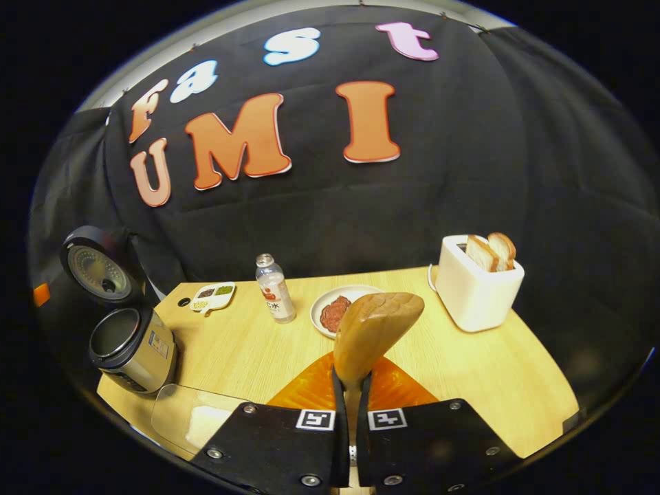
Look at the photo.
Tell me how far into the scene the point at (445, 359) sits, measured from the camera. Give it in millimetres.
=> About 283 mm
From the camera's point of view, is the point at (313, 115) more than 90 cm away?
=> No
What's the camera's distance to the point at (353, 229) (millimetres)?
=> About 555 mm
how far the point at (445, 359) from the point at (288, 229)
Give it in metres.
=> About 0.484 m
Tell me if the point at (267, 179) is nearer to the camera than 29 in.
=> Yes
